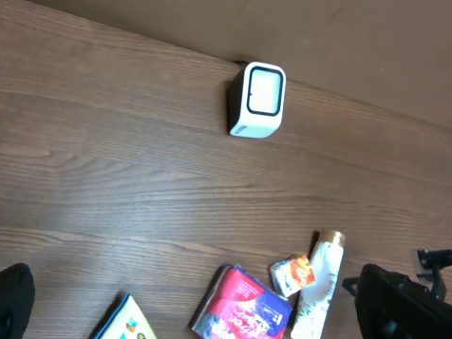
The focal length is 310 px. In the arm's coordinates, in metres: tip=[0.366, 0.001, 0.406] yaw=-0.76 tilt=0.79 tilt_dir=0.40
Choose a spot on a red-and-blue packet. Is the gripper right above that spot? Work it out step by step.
Red-and-blue packet: at (243, 313)
Spot straight below the gripper: (85, 255)
Gap right in the image ≈ 0.236 m
Gap up in the image ≈ -0.086 m
Image right, in the arm's axes = (cos(yaw), sin(yaw)) = (cos(-0.76), sin(-0.76)) = (0.725, -0.689)
Image up, in the arm's axes = (-sin(yaw), cos(yaw)) = (0.689, 0.725)
Move = gap right * image right + gap up * image up = 0.236 * (0.725, -0.689) + (-0.086) * (0.689, 0.725) = (0.112, -0.225) m
Goal = tip + move = (0.366, 0.001) + (0.112, -0.225) = (0.478, -0.224) m
Length of the move = sqrt(0.112^2 + (-0.225)^2) = 0.251 m
Lined up (within 0.02 m)? 0.251 >= 0.02, so no
